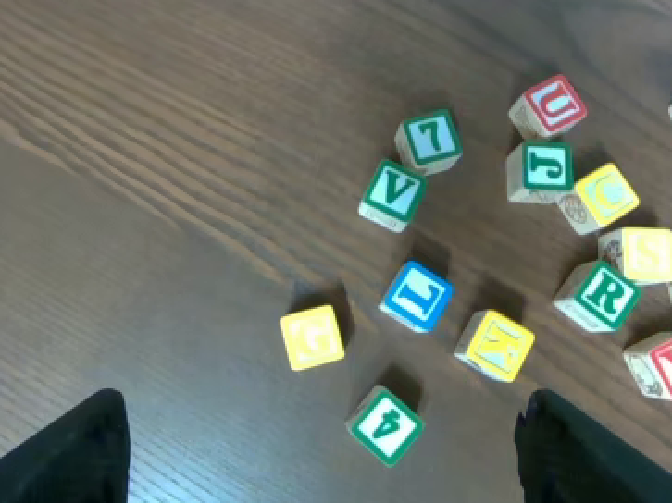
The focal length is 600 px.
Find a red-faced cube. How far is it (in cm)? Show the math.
Location: (547, 111)
Opposite edges: (519, 129), (574, 92)
Apparent size = √((574 - 519)² + (129 - 92)²) = 66 px
True size ≈ 3.8 cm
Distance = focal length × true size / apparent size = 600 × 3.8 / 66 = 34.5 cm
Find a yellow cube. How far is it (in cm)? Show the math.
Location: (311, 341)
Opposite edges: (305, 312), (319, 365)
Apparent size = √((319 - 305)² + (365 - 312)²) = 55 px
True size ≈ 3.0 cm
Distance = focal length × true size / apparent size = 600 × 3.0 / 55 = 32.7 cm
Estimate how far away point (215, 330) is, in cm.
36.0
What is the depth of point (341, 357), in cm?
33.0
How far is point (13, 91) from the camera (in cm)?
39.0
